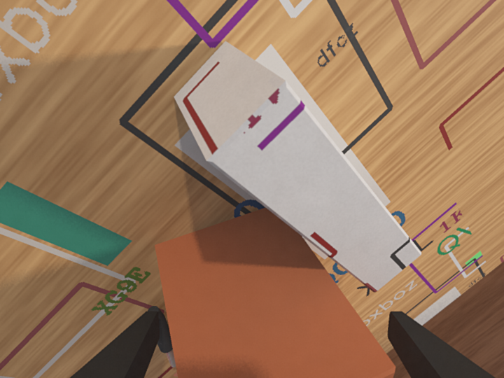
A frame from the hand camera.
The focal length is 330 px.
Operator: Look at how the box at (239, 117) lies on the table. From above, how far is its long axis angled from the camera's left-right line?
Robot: 49 deg
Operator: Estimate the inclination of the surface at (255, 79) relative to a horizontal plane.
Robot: 90 deg
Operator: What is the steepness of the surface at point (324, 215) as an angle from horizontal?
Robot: 0 deg
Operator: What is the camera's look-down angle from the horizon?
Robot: 51 deg
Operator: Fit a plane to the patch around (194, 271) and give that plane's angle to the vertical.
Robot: 0 deg
